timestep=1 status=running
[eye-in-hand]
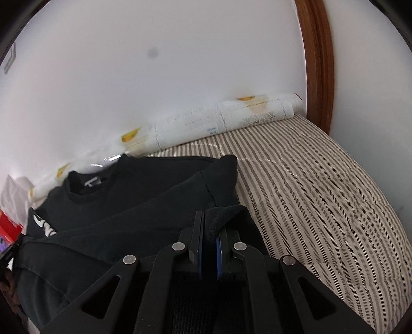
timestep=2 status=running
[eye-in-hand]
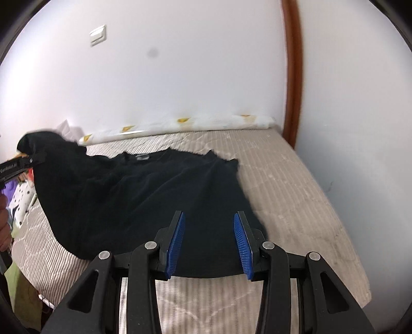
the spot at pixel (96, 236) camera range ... 20 cm
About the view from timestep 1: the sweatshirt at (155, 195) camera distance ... 18 cm
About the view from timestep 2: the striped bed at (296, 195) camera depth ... 28 cm
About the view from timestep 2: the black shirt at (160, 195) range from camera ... 27 cm
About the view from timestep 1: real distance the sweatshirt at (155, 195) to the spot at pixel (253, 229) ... 12 cm
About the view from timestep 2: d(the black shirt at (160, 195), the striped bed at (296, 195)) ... 26 cm
